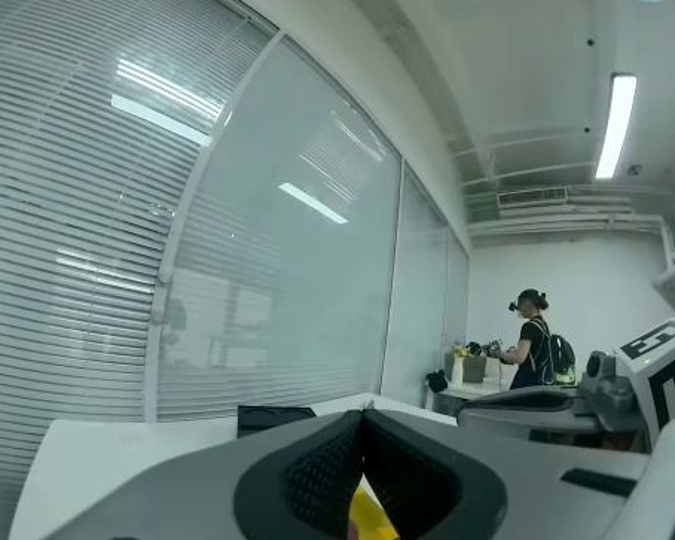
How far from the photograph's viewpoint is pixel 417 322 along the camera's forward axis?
1.504m

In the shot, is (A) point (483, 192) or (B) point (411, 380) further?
(A) point (483, 192)

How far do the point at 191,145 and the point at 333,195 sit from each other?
0.580 meters

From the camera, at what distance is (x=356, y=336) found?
1021 mm

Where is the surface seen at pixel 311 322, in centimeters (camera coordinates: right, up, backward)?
(-10.1, -19.7, -84.0)

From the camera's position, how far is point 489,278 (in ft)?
8.925

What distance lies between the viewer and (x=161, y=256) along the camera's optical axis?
1.647 feet

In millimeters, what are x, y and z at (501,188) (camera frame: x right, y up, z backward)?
(2198, 1194, -2596)

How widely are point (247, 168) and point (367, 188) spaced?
0.658 m

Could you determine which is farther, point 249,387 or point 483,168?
point 483,168

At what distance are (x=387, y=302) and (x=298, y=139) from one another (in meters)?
0.909

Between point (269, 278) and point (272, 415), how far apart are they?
0.422 metres

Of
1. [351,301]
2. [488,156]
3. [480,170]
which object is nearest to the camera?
[351,301]

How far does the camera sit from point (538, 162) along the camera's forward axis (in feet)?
6.825

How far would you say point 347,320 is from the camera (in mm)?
983

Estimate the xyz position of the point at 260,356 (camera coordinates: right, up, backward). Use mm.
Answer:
(-252, -273, -676)

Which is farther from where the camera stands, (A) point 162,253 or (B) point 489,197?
(B) point 489,197

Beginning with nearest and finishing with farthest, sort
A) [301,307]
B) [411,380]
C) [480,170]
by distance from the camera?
[301,307] → [411,380] → [480,170]

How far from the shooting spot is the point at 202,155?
1.933ft

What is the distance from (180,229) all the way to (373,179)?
3.253ft

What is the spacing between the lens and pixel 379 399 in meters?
0.935

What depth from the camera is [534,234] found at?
2.537 m

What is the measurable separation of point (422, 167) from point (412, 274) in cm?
93.7
